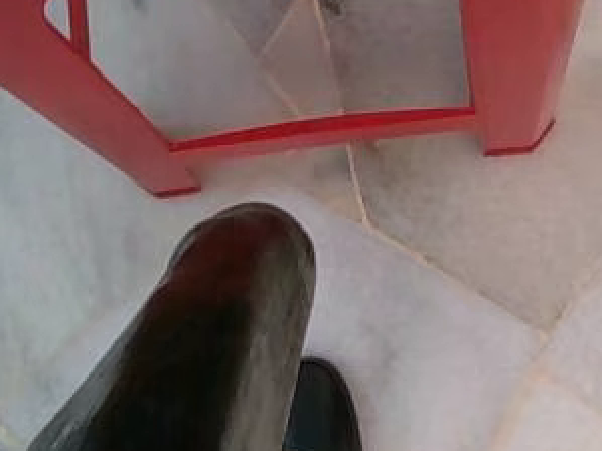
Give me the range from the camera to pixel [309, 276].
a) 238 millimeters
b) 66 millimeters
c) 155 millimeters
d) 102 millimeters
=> d
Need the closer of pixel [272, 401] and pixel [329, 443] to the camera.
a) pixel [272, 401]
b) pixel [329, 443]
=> a
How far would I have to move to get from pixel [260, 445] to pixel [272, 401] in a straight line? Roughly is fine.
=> 7 millimeters
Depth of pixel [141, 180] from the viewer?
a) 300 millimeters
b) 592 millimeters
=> b
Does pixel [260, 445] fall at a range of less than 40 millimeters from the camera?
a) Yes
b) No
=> b
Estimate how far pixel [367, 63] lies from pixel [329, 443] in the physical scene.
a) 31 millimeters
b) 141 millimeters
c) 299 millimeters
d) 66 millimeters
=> c
